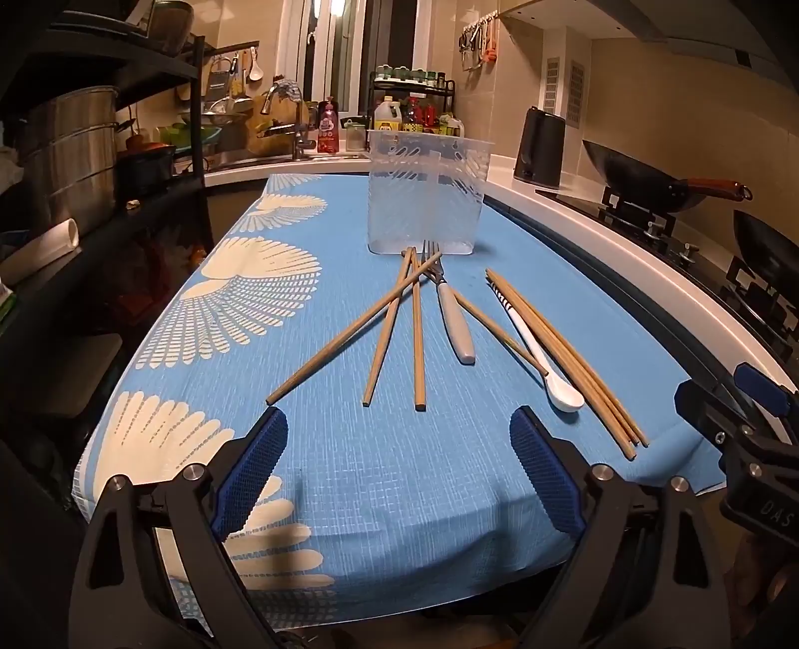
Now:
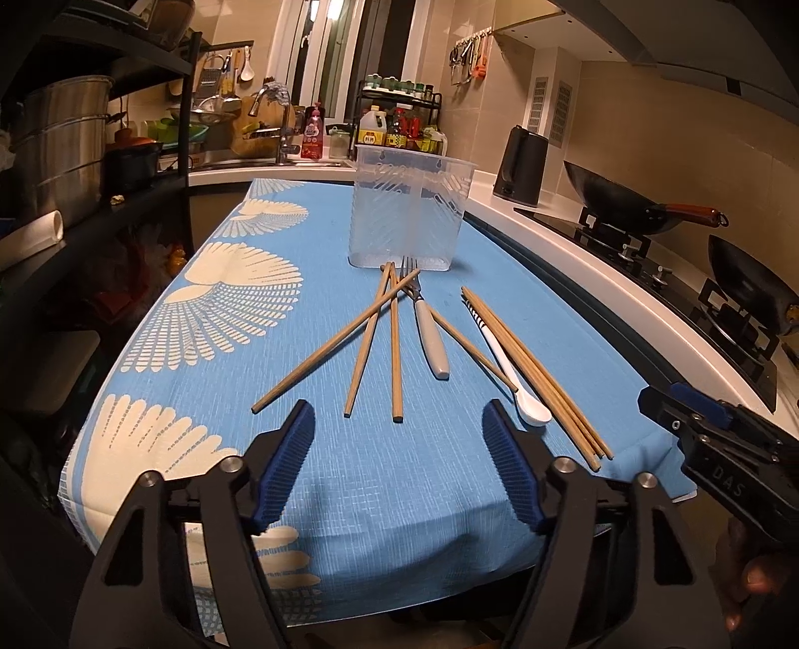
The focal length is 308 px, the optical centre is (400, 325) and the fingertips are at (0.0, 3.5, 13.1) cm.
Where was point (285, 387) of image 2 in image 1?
[301, 377]
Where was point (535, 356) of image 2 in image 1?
[564, 337]
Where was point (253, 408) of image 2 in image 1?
[268, 399]
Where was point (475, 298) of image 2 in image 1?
[500, 280]
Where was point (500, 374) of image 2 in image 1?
[528, 356]
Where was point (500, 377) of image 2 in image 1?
[528, 359]
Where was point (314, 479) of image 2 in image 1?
[329, 472]
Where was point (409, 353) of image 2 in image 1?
[432, 338]
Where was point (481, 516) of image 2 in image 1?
[509, 511]
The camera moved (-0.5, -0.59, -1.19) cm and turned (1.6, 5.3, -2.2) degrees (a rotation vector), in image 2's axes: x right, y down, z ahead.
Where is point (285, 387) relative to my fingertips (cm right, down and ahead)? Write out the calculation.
Same point in image 1: (301, 377)
Lens distortion: too large to triangulate
Depth by eye ≈ 19.5 cm
Right of the camera ≈ -7.8 cm
Down from the camera ≈ 4.2 cm
Offset = (right, down, depth) − fingertips = (-7.8, 4.2, 19.5) − (0.0, 3.5, 13.1) = (-7.8, 0.7, 6.4) cm
Would the fingertips close on that exact spot? no
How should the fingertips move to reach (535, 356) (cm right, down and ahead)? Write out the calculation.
Same point in image 1: (564, 337)
Lens distortion: too large to triangulate
Depth by eye ≈ 27.6 cm
Right of the camera ≈ 13.0 cm
Down from the camera ≈ 3.0 cm
Offset = (right, down, depth) − fingertips = (13.0, 3.0, 27.6) − (0.0, 3.5, 13.1) = (13.0, -0.5, 14.5) cm
Would the fingertips close on that exact spot? no
